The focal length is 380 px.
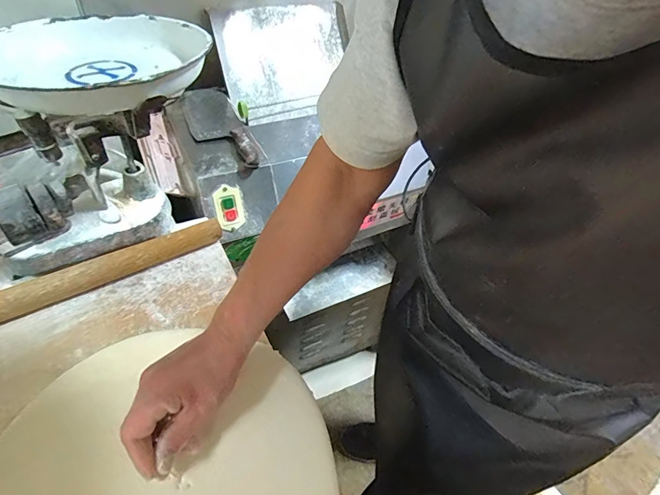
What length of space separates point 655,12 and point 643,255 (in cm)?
11.2

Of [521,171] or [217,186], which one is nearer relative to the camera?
[521,171]

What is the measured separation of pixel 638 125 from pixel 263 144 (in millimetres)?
658

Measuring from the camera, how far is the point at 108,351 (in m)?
0.44

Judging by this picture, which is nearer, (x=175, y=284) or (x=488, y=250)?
(x=488, y=250)

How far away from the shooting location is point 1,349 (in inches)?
17.00

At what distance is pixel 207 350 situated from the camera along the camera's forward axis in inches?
13.85

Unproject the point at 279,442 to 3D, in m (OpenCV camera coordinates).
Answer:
(-0.054, 0.201, 0.396)

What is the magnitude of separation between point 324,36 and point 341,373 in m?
1.02

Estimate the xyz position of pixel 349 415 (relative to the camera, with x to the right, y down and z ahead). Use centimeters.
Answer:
(5.7, 52.8, 121.9)

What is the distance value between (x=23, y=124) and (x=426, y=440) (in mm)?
673

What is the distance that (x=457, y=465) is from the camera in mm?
548

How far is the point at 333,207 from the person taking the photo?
0.40 m

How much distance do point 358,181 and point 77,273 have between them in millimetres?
380

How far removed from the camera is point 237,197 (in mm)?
671

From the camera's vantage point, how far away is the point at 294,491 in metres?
0.37

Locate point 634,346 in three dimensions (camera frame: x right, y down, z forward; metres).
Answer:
(0.191, 0.062, 0.254)

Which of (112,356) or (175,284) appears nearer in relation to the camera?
(112,356)

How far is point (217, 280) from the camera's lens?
1.748 ft

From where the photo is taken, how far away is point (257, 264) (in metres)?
0.39

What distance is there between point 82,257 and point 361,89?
0.44 meters

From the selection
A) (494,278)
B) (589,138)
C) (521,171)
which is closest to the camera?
(589,138)

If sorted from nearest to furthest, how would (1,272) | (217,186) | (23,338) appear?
1. (23,338)
2. (1,272)
3. (217,186)
